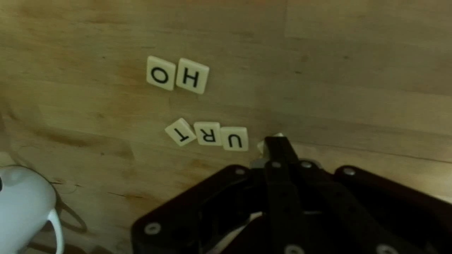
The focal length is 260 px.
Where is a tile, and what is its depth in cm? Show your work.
Location: (192, 71)
Edge pixels: (177, 71), (206, 81)
Apparent size = sqrt((206 - 177)^2 + (81 - 71)^2) = 31 px
Physical size ≈ 1.9 cm
Depth = focal length * physical size / apparent size = 260 * 1.9 / 31 = 15.9 cm
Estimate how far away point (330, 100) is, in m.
0.150
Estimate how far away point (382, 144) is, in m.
0.158
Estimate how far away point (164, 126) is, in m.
0.195
